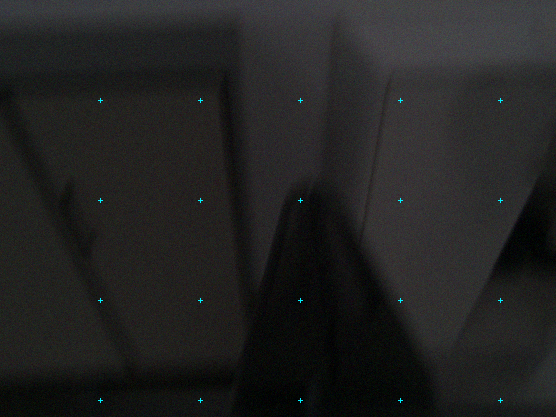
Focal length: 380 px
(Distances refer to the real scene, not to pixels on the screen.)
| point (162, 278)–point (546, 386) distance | 99 cm |
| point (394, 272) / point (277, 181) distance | 35 cm |
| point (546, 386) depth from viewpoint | 95 cm |
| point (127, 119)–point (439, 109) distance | 40 cm |
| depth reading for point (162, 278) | 66 cm |
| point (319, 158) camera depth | 87 cm |
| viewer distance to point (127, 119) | 48 cm |
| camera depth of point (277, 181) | 90 cm |
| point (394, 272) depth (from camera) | 71 cm |
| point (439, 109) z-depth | 50 cm |
